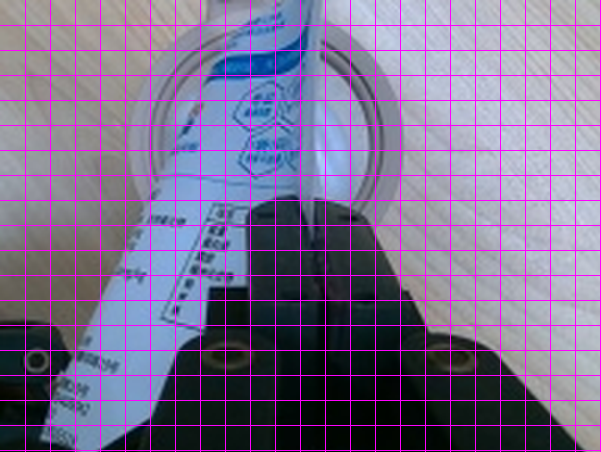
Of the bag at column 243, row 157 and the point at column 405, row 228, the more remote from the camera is the point at column 405, row 228.
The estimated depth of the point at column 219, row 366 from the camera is 7.2 cm.
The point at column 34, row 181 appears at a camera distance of 26.9 cm.
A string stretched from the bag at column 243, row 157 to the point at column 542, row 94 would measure 19.5 cm.
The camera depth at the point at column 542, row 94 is 29.0 cm.
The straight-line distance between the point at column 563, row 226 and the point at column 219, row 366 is 25.0 cm.
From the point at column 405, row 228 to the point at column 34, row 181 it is 16.0 cm.
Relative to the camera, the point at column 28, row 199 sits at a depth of 26.8 cm.
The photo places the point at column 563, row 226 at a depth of 28.9 cm.
